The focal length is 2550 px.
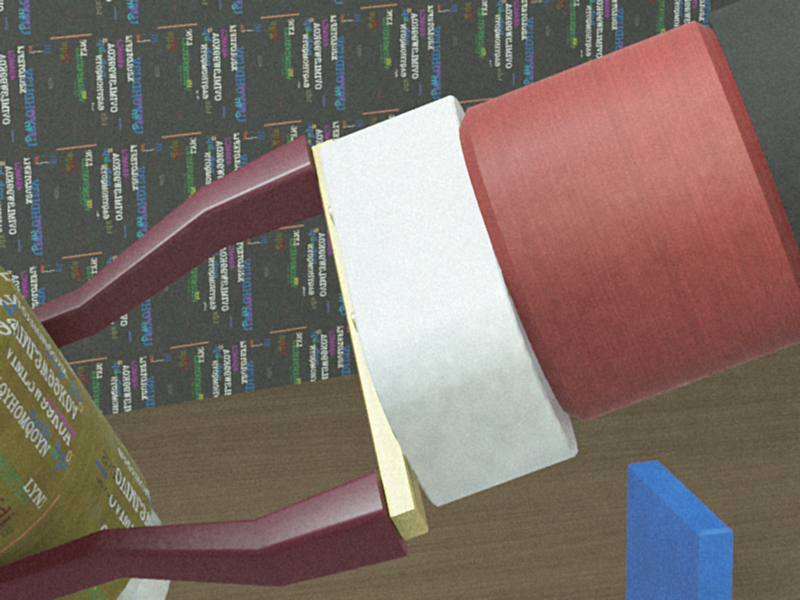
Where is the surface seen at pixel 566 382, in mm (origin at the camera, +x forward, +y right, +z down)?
(526, 34, 17)

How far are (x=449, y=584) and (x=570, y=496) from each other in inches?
13.79

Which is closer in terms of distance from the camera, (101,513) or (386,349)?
(386,349)

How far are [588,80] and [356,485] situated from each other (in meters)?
0.097

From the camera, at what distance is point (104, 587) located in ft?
1.847

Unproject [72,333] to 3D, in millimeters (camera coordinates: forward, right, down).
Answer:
(590, -76, 8)

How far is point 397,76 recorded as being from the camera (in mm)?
3954

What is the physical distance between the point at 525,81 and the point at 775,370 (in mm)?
607

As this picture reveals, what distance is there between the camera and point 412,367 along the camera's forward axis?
20.22 inches

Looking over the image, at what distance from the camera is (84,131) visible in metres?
3.751

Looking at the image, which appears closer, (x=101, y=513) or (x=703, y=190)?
(x=703, y=190)

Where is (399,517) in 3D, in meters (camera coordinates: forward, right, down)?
(0.512, 0.000, 0.044)

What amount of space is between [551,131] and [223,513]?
2.990 metres

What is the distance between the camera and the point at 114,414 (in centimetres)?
388.3

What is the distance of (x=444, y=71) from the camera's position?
3.988 metres

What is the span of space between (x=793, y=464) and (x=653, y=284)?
10.406 ft

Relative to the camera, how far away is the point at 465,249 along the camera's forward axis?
0.526 metres

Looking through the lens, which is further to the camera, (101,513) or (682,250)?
(101,513)

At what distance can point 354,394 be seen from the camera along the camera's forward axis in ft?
12.991

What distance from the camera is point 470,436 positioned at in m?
0.519

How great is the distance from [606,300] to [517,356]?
0.022 metres
